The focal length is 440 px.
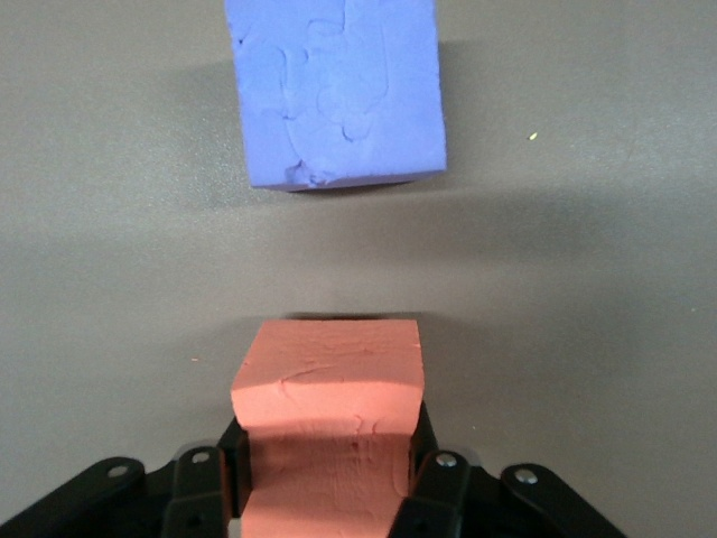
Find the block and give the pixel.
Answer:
[329, 376]

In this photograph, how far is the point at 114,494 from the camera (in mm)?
99

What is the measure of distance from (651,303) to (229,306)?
0.195 m

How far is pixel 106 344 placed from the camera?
8.06 inches

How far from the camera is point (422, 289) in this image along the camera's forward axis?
19.9 centimetres

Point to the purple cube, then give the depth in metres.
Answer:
(336, 94), 0.130 metres

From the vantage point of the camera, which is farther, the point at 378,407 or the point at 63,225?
the point at 63,225

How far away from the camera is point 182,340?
20.4cm

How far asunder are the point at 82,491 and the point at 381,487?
0.082 meters

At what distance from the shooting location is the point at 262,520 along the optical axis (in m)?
0.138

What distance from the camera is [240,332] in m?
0.203

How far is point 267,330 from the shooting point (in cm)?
16.9

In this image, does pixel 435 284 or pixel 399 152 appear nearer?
pixel 399 152

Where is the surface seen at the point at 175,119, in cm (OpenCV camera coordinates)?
(-8.1, -6.7, 18.8)

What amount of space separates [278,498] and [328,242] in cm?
10.4

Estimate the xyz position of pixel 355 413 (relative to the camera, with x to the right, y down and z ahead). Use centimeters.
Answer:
(-0.2, 4.3, 13.3)

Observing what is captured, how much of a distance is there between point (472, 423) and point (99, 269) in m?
0.190

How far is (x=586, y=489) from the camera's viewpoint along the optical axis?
0.214 meters

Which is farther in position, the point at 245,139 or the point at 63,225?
the point at 63,225
